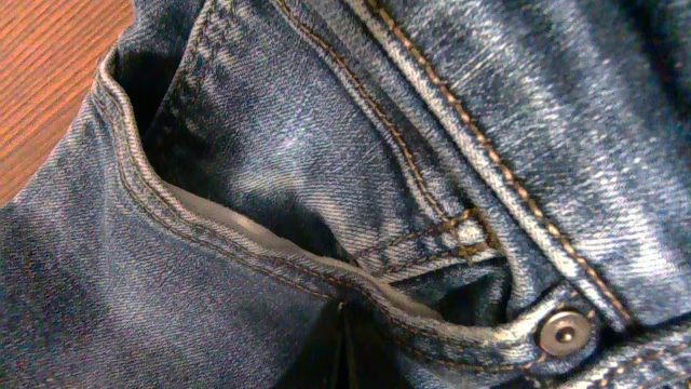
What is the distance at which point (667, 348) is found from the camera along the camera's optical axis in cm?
6.9

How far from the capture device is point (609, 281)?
0.07 m

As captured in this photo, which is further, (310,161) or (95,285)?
(95,285)

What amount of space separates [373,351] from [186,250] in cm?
6.3

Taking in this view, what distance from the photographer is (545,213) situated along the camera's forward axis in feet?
0.23

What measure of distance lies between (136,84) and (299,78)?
0.05 metres

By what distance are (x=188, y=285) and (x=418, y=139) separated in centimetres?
7.8

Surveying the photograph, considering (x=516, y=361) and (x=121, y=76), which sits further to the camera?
(x=121, y=76)

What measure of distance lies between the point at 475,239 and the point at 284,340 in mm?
60

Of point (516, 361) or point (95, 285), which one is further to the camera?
point (95, 285)

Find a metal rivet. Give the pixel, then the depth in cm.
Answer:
(564,332), 7.3 cm

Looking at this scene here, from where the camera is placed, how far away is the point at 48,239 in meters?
0.11

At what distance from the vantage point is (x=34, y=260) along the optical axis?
11.5 centimetres

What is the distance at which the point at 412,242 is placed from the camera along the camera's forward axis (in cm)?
8.3

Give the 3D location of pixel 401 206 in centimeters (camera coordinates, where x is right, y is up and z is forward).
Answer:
(1.4, -0.3, 8.3)

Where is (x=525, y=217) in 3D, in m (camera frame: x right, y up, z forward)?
(0.036, -0.005, 0.069)

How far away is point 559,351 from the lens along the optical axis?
0.242ft

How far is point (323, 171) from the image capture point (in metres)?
0.09
